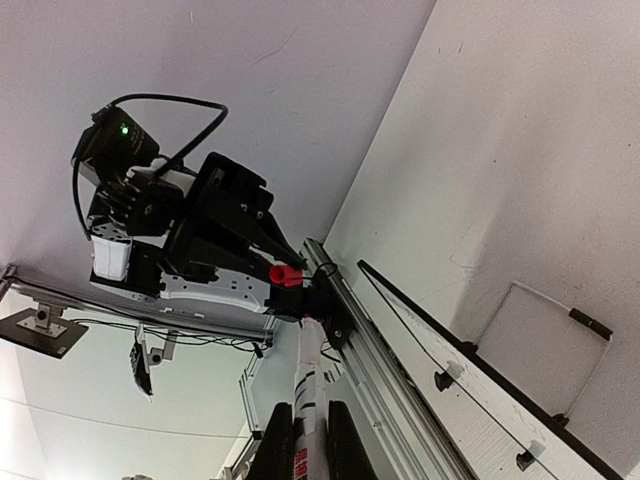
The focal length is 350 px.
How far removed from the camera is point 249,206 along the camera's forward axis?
260 millimetres

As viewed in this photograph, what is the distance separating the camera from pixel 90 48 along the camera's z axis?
0.493 meters

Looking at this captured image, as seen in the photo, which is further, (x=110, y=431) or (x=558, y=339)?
(x=110, y=431)

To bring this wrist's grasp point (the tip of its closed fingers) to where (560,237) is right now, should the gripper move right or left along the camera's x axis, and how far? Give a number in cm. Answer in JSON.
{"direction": "right", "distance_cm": 28.1}

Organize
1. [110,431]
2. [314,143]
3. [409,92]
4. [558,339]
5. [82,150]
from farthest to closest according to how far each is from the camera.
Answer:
[110,431] > [314,143] > [409,92] > [558,339] > [82,150]

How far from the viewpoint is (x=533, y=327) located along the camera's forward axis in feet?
1.091

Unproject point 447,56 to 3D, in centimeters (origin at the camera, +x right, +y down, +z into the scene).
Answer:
(25.8, -35.3, 56.3)

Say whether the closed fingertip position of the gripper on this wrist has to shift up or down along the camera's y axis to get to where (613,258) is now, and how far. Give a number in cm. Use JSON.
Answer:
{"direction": "up", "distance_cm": 3.3}

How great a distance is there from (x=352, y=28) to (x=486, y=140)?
0.382 metres

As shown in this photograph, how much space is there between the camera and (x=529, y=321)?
339mm

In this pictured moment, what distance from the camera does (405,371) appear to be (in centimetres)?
50.0

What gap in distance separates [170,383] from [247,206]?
1322 millimetres

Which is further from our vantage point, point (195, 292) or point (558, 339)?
point (195, 292)

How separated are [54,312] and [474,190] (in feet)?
3.144

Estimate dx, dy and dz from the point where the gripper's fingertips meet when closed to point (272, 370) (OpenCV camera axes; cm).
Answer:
(-11.1, 29.9, 79.0)

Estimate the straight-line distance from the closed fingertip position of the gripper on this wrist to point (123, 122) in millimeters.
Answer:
263

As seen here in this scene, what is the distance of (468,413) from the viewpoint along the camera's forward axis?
0.374 metres

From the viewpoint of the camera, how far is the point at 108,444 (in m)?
1.433

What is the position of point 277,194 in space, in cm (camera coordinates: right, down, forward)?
(-7.9, -10.3, 75.9)

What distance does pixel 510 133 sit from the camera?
41.5 cm

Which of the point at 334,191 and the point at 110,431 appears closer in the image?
the point at 334,191

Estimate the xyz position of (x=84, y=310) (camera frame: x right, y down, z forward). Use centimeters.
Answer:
(-57.8, 17.6, 73.0)

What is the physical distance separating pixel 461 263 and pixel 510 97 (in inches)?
10.16

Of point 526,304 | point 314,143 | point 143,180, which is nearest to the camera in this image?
point 143,180

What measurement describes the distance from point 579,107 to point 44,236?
1.012 m

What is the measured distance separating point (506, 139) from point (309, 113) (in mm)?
408

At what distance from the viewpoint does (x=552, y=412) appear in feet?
0.910
